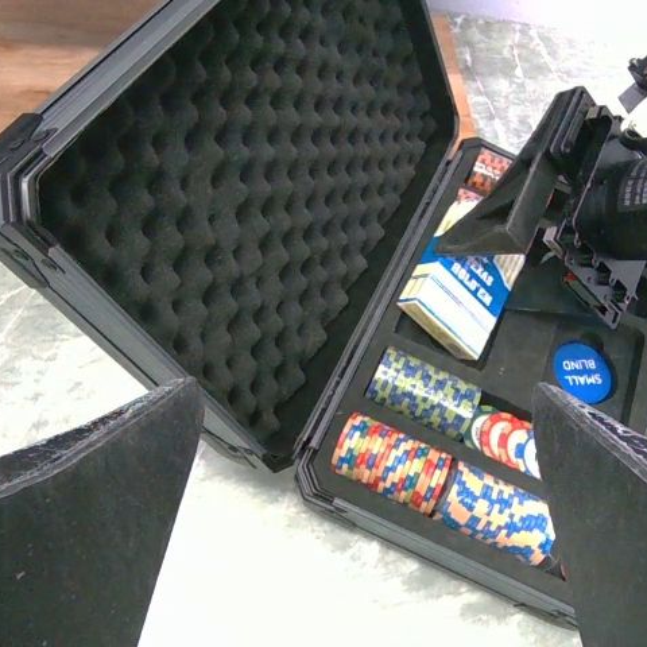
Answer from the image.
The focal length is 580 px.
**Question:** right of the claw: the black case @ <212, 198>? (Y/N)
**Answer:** N

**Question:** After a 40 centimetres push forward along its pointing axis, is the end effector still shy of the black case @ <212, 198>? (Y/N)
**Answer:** N

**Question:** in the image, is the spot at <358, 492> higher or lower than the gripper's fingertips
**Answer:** lower

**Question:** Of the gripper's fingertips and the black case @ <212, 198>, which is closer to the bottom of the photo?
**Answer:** the gripper's fingertips

